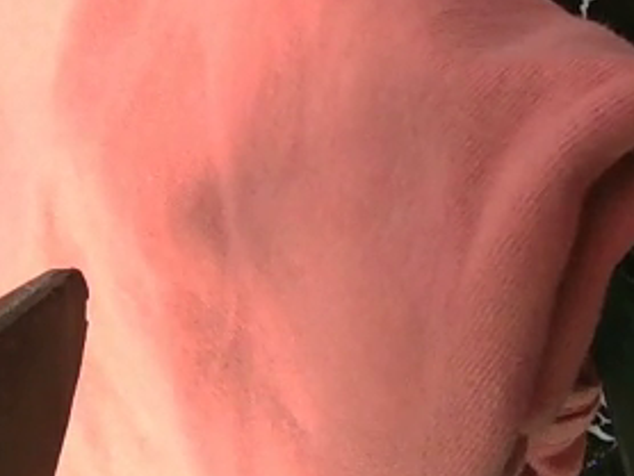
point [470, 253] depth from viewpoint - 12.3 centimeters
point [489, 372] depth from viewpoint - 12.4 centimeters
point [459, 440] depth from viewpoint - 13.1 centimeters
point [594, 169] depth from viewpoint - 11.2 centimeters
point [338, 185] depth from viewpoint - 14.4 centimeters
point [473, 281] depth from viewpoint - 12.3 centimeters
